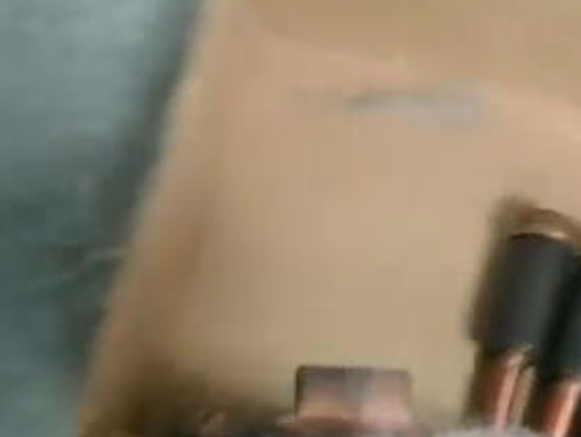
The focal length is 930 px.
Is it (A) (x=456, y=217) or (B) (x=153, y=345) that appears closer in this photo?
(B) (x=153, y=345)

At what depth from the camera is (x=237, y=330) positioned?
10.28 inches

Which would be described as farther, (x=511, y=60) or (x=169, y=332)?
(x=511, y=60)

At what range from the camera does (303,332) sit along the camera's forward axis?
262mm

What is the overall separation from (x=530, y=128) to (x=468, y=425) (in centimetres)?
10.2

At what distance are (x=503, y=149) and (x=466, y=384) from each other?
0.080 meters

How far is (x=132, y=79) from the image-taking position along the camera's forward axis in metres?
0.299

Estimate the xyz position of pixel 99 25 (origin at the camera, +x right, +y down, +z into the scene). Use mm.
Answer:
(-59, -59, 308)

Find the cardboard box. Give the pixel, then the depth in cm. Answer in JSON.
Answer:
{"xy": [336, 225], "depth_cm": 27.7}

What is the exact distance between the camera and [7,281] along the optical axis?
0.266 m

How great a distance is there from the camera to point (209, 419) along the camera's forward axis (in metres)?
0.249

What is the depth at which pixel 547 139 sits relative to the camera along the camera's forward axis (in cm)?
29.6

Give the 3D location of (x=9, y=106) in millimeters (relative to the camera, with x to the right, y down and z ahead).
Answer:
(-82, -32, 292)

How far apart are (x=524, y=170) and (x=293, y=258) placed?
0.080 meters

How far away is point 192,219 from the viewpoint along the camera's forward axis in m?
0.263

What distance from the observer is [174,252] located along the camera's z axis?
0.247 metres
